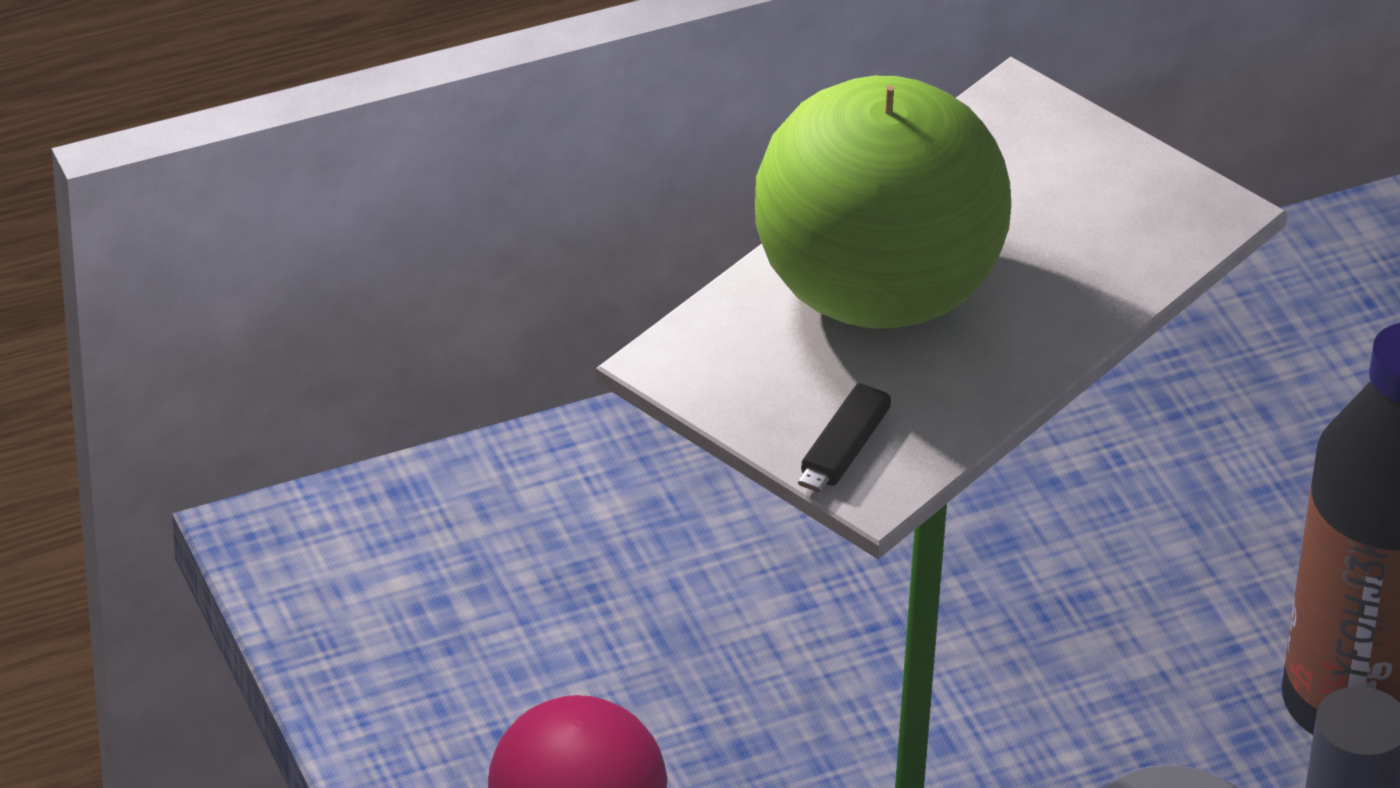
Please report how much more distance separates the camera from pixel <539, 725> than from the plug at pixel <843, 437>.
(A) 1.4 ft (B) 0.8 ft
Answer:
B
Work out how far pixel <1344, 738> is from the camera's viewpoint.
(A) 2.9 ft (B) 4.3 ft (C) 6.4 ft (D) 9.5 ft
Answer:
C
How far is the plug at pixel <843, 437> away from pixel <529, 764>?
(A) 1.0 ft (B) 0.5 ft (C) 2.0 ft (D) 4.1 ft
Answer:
A
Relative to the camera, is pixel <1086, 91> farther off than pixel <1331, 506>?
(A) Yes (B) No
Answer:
A
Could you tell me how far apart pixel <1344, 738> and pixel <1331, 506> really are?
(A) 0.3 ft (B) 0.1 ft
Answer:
A
